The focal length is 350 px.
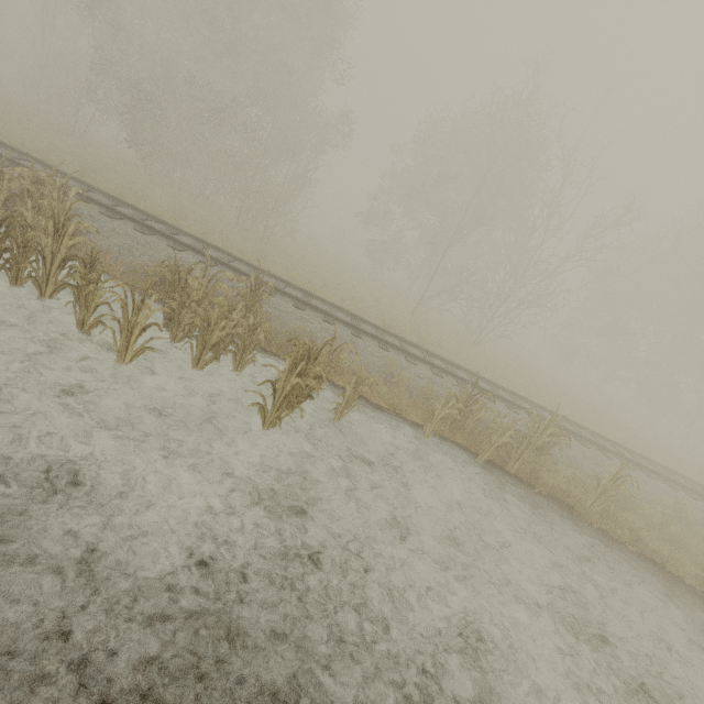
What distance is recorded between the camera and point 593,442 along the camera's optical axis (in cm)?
1272

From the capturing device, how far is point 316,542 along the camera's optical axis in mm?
4641

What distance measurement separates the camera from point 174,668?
9.45 feet

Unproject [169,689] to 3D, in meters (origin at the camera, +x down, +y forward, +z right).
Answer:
(2.64, 2.75, -1.42)

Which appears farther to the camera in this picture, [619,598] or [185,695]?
[619,598]

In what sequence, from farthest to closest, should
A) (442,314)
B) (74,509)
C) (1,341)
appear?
(442,314), (1,341), (74,509)

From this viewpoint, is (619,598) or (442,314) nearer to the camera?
(619,598)

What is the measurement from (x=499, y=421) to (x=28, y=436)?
8.68 meters

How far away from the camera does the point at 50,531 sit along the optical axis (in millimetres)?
3340

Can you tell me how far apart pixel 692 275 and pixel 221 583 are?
34564 mm

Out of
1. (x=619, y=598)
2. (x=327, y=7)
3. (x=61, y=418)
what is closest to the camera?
(x=61, y=418)

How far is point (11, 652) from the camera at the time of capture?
8.34 ft

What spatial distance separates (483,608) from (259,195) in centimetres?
2024

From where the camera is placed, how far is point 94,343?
623 centimetres

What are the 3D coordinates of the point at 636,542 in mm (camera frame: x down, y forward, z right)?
(4791, 8836, 7138)

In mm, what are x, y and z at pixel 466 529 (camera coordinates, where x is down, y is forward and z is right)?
(3223, 6387, 2086)

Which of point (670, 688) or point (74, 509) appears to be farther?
point (670, 688)

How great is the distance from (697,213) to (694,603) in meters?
30.0

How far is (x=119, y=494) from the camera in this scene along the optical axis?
3980 mm

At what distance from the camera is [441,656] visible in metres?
4.06

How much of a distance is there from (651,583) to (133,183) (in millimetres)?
25807

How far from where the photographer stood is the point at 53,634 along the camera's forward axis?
2730mm

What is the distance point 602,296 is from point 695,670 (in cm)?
2844
